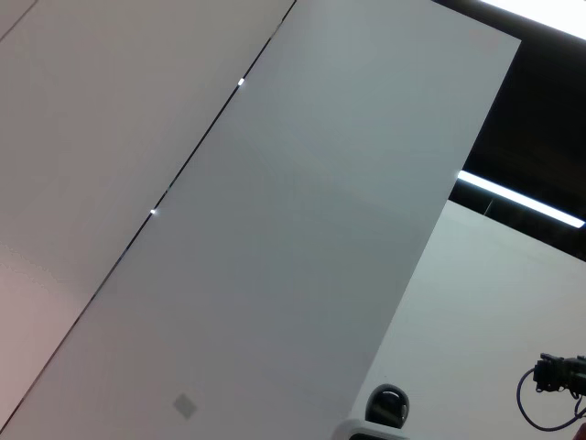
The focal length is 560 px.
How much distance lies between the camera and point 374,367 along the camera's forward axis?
2.826m

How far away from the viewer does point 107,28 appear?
23.81 inches

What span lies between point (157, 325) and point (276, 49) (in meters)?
0.528

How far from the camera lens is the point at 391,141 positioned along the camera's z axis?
3.091 feet

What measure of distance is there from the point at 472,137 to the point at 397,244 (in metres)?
0.249

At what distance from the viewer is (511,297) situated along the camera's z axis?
307.0 centimetres

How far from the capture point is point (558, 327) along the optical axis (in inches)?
118.67

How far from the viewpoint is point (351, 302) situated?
827 mm

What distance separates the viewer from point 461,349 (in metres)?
2.911

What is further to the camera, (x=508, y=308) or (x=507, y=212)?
(x=507, y=212)

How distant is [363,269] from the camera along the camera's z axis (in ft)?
2.785

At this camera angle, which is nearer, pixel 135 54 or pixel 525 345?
pixel 135 54

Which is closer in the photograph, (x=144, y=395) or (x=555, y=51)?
(x=144, y=395)

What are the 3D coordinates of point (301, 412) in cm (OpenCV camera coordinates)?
(2.0, 25.8, 76.4)

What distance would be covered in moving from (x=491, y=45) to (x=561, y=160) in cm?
316.2

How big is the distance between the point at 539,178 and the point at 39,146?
407.7cm

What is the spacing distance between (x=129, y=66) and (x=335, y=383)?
0.496 meters

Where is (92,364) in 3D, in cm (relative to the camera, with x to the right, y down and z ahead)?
(-27.0, 19.7, 77.9)

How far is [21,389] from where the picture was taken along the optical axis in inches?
29.41

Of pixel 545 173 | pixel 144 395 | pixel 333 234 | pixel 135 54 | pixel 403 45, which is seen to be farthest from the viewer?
pixel 545 173

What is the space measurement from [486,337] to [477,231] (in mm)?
622

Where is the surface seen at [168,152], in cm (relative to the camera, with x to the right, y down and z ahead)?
(-17.8, -10.5, 83.7)

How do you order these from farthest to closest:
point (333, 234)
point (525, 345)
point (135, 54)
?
1. point (525, 345)
2. point (333, 234)
3. point (135, 54)
